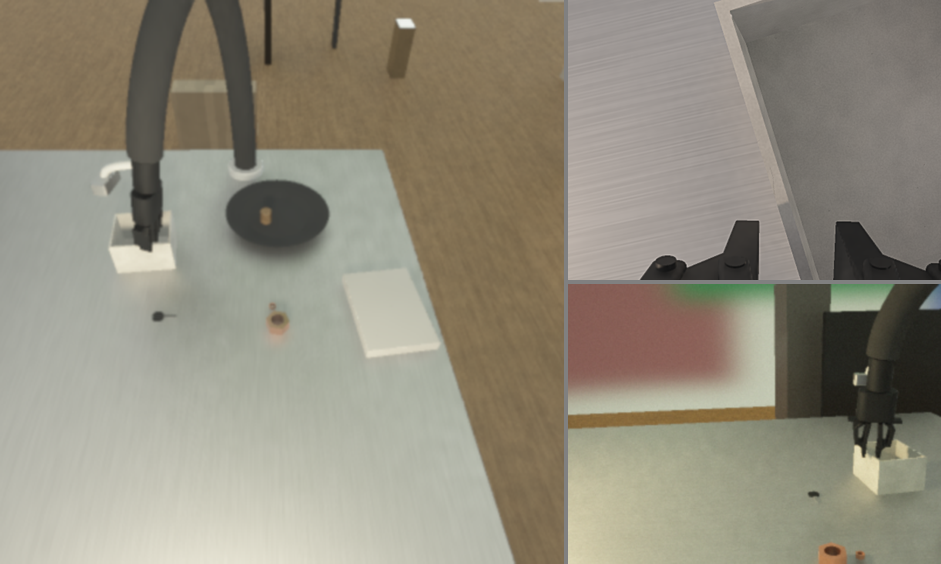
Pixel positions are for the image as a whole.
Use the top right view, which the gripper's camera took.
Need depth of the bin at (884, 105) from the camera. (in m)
~0.198 metres
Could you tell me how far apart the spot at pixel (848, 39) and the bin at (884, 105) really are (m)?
~0.032 metres
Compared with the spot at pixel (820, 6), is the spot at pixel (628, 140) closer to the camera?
no
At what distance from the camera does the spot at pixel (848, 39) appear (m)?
~0.197 metres
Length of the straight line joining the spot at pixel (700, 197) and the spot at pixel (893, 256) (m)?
~0.087 metres
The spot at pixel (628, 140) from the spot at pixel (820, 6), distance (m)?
~0.101 metres
